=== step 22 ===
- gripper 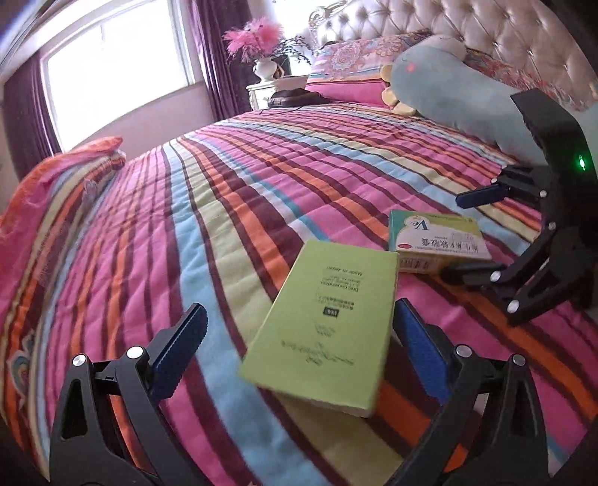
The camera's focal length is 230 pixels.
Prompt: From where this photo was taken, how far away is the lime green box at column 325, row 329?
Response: 0.097 m.

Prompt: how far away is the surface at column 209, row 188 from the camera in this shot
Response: 0.332 m.

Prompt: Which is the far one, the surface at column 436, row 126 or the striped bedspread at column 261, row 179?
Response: The surface at column 436, row 126.

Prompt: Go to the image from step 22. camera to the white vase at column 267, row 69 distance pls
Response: 1.348 m.

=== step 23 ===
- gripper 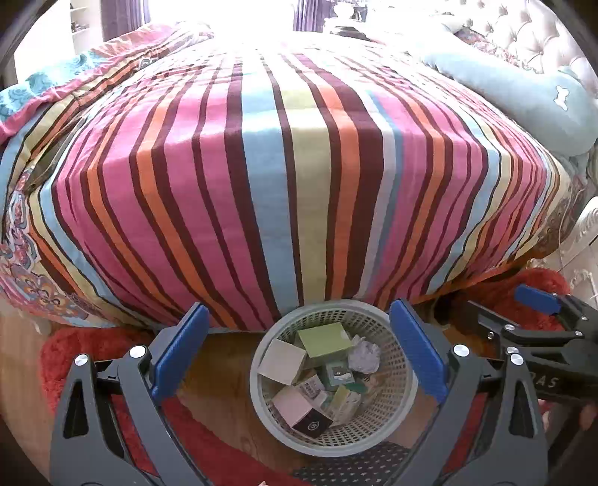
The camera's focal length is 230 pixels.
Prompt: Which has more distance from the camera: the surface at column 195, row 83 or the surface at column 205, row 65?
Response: The surface at column 205, row 65.

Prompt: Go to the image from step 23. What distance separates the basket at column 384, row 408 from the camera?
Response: 0.297 m.

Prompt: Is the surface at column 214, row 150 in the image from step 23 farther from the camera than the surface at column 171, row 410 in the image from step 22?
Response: Yes.

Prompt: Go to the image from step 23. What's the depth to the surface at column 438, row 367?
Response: 0.062 m.

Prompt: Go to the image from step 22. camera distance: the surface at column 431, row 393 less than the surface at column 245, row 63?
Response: Yes.

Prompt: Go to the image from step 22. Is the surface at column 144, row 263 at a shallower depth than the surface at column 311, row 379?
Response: No.

